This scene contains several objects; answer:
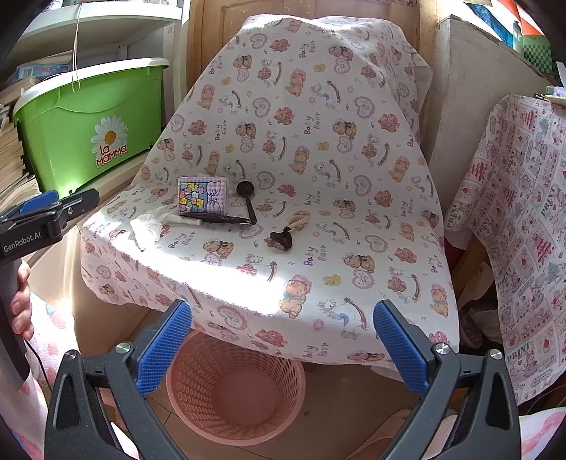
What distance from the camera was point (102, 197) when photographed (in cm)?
37.4

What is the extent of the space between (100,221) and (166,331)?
342mm

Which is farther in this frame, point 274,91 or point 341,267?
point 274,91

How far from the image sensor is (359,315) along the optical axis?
0.185 meters

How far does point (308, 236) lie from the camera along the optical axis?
281 millimetres

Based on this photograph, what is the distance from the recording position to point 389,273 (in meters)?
0.232

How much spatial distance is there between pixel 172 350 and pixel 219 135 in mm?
380

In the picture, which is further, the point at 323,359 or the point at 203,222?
the point at 203,222

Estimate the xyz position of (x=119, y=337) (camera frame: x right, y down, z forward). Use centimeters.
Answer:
(-49.3, 31.8, 46.8)

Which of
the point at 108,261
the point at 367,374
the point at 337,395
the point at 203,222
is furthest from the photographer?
the point at 367,374

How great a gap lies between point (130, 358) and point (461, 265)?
0.669m

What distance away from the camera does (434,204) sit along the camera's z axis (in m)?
0.316

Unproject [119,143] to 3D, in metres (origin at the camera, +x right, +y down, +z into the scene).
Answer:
(-0.412, -0.222, 0.413)

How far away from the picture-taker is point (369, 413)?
0.381 metres

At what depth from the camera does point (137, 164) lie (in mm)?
451

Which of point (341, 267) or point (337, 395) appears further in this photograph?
point (337, 395)

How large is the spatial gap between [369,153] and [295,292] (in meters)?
0.256

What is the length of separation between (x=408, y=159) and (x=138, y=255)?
1.362 feet

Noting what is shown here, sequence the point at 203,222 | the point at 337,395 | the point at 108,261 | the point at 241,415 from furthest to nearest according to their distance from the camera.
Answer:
1. the point at 337,395
2. the point at 241,415
3. the point at 108,261
4. the point at 203,222

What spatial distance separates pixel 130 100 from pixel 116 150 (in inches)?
5.26

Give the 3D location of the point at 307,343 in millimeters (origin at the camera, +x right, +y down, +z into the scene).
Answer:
(23, 107, 190)

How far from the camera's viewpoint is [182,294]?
21.8cm

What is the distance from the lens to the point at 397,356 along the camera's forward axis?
0.236 ft
